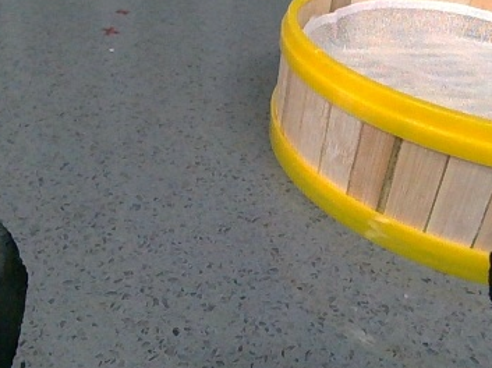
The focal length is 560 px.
What lateral offset separates the wooden steamer basket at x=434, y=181 from the gripper's fingertips (millimeters)? Positive means right. Answer: +78
How far forward, along the gripper's axis, is the wooden steamer basket from the tips of the jaws (millimeters)? Answer: 97
